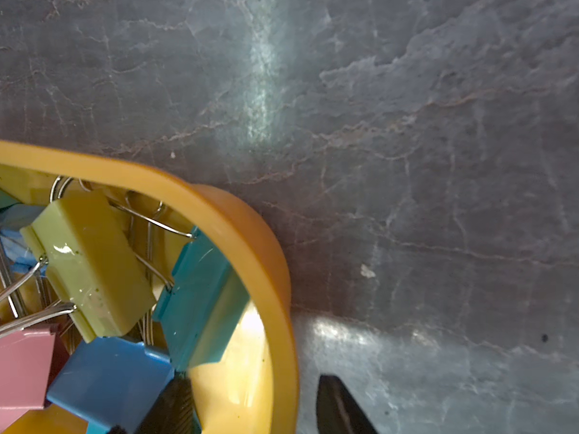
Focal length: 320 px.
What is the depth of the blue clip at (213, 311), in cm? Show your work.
Actual span ≈ 2.9 cm
Edges: (171, 291), (237, 323)
Span in the image = √((237 - 171)² + (323 - 291)²) = 73 px
Depth = focal length × actual span / span in the image = 320 × 2.9 / 73 = 12.7 cm
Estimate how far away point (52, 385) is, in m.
0.141
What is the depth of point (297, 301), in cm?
14.0
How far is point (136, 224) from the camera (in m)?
0.148
